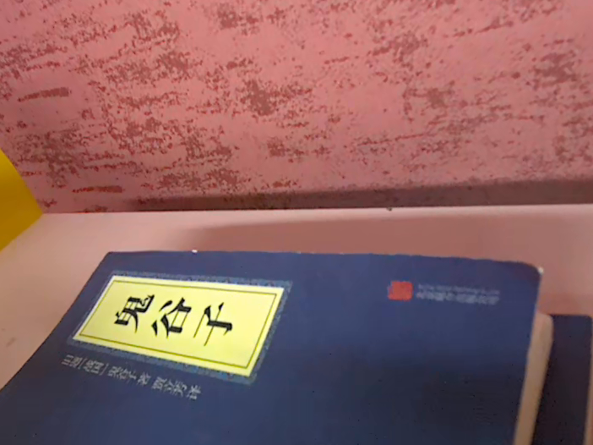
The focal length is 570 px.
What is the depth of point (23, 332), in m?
0.302
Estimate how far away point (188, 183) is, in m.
0.451
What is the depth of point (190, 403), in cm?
17.8
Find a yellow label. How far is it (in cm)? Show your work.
Position in the image: (199, 325)
Edges: (170, 360), (186, 280)
Span in the image = sqrt((186 - 170)^2 + (360 - 280)^2) = 82 px
Actual span ≈ 3.1 cm
Depth = focal length * actual span / span in the image = 570 * 3.1 / 82 = 21.5 cm
